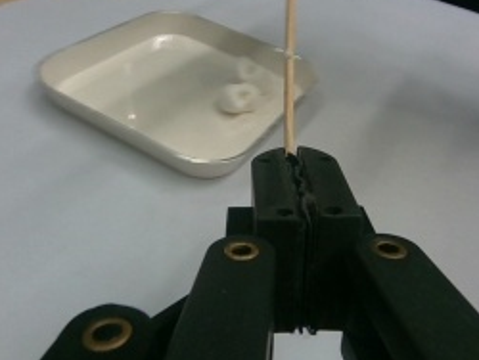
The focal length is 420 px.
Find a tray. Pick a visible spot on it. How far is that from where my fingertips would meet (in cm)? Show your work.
Where the fingertips would meet: pixel (286, 198), depth ≈ 11.4 cm
Tray: pixel (96, 54), depth ≈ 29.9 cm
Ahead = object depth - fingertip depth = 29.9 - 11.4 = 18.5 cm
Right of the fingertips ≈ -12.1 cm
Down from the fingertips ≈ -9.1 cm
Distance = sqrt(ahead^2 + right^2 + down^2) = sqrt(18.5^2 + (-12.1)^2 + (-9.1)^2) = 23.9 cm
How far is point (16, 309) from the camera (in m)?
0.167
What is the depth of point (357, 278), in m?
0.070
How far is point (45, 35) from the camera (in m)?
0.325
